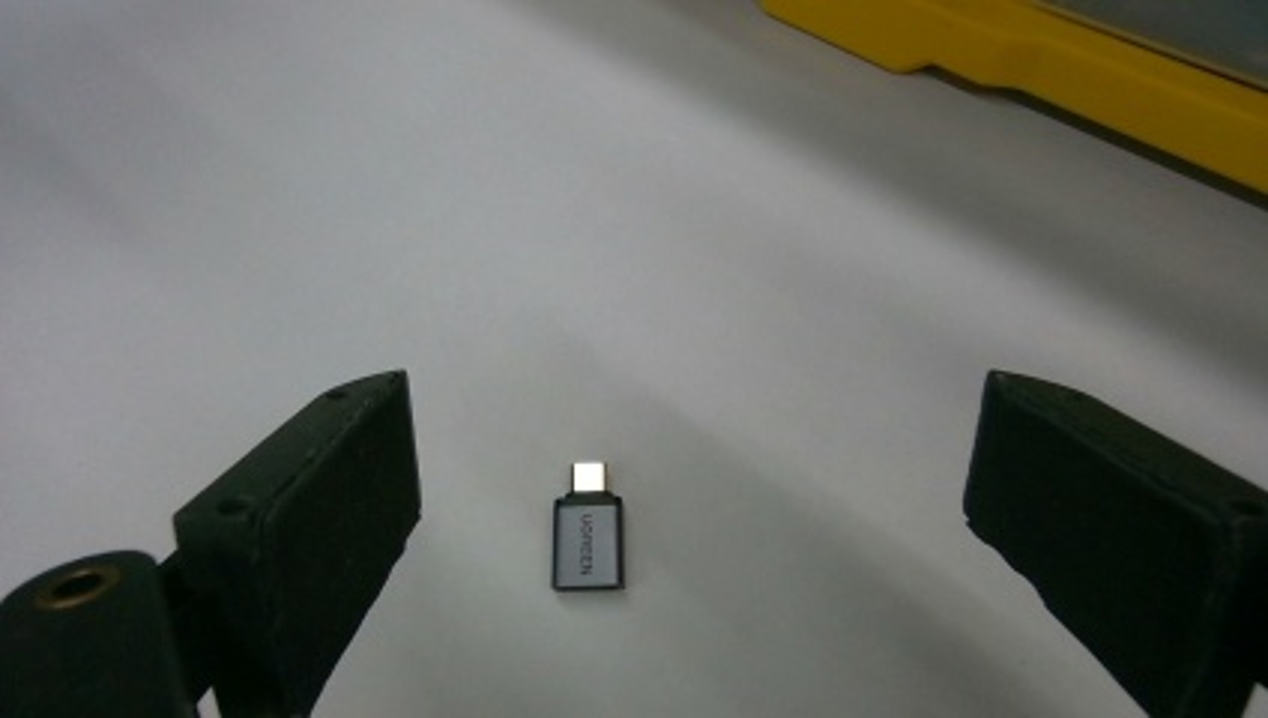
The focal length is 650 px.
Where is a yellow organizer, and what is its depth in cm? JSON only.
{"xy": [1015, 46], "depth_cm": 16.6}
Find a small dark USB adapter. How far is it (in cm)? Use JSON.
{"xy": [587, 569], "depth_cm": 12.9}
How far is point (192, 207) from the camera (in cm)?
18.5
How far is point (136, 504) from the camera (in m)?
0.144
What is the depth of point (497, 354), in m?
0.156
